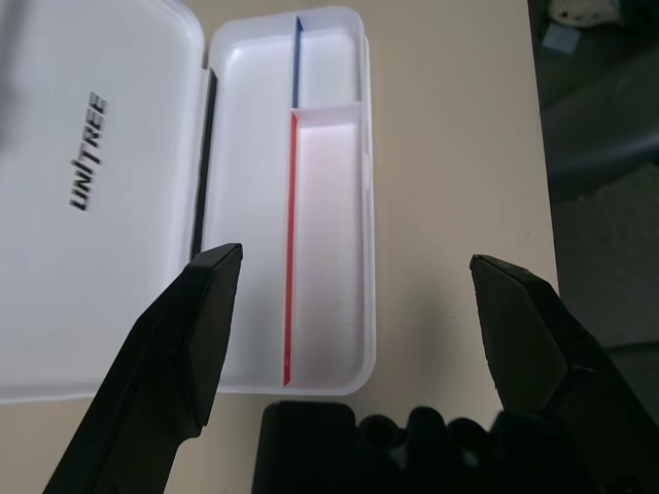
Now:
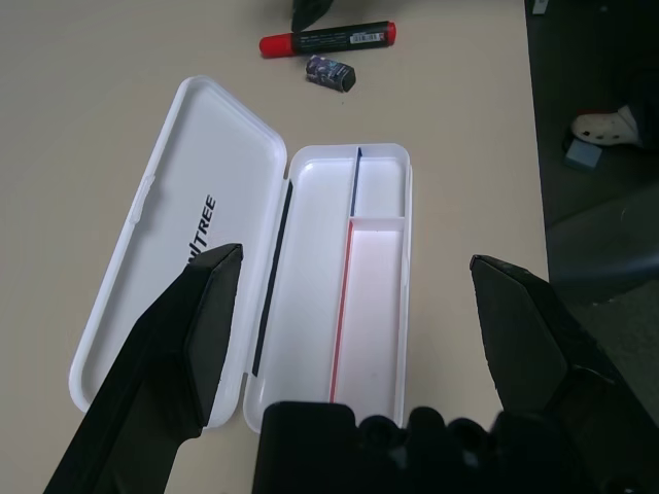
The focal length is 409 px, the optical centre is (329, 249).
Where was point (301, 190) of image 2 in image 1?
[229, 84]
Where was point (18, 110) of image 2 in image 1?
out of view
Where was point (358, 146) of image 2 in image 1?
[296, 15]
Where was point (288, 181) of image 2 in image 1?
[210, 72]
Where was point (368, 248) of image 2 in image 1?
[318, 148]
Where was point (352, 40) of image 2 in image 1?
out of view
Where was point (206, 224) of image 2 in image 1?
[95, 134]
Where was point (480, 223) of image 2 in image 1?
[457, 102]
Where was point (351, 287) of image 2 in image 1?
[302, 199]
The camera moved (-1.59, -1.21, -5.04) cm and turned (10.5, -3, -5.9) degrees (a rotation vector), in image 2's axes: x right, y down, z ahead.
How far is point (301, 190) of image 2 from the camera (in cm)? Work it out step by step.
In image 1: (229, 84)
Lens distortion: small
Corrected for the turn = (229, 84) rotated by (-10.5, 3, 5.9) degrees = (269, 160)
Parallax in x = 269 − 301 = -32 px
Pixels from centre = 269 − 329 = -60 px
Depth = (focal length × move right − pixels from centre × move ahead) / parallax = (409 × (-1.59) − (-60) × (-5.04)) / (-32) = (-650.31 − 302.4) / (-32) = -952.71 / (-32) = 29.8 cm
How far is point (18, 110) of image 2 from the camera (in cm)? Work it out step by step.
In image 1: out of view, so can't triangulate
Depth ≈ 41.6 cm
